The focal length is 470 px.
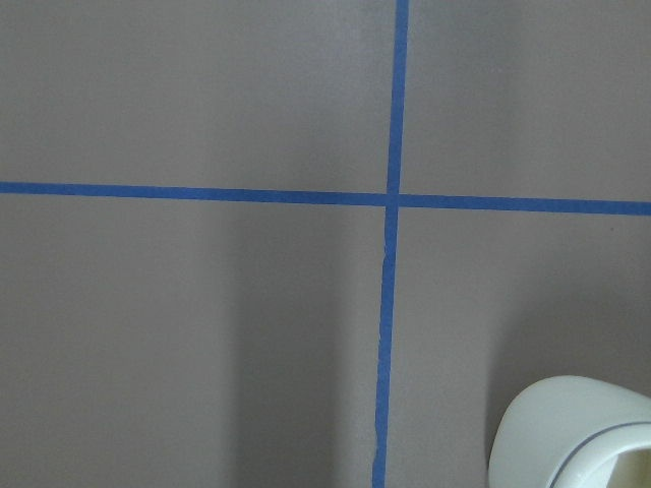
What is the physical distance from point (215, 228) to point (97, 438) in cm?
20.8

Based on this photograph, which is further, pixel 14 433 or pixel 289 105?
pixel 14 433

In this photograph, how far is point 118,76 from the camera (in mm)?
404

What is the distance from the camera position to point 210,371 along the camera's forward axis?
1.279ft

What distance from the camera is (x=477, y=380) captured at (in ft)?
1.188

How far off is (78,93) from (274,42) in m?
0.177

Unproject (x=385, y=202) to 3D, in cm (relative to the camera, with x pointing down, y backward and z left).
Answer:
(-3.2, -37.3, -4.6)

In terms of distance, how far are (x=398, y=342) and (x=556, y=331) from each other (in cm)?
11.9

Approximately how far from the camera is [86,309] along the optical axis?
405 millimetres

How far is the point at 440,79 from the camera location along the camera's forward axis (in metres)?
0.369

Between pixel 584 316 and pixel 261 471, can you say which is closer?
pixel 584 316

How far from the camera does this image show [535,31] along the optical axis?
0.361 meters

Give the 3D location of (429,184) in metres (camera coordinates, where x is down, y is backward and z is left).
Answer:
(-0.046, -0.369, -0.081)

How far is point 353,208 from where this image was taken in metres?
0.377

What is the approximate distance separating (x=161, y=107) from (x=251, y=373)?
0.775 ft

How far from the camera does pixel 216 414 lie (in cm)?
38.8

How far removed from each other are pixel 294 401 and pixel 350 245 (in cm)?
13.4

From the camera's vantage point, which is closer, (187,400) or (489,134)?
(489,134)

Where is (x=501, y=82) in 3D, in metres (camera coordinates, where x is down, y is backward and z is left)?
(-0.124, -0.363, -0.135)

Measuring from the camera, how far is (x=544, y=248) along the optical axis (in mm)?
358

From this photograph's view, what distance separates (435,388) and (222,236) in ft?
0.690

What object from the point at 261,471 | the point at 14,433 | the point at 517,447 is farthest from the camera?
the point at 14,433

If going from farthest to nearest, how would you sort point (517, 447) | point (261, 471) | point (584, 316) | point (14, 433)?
point (14, 433) > point (261, 471) > point (584, 316) > point (517, 447)
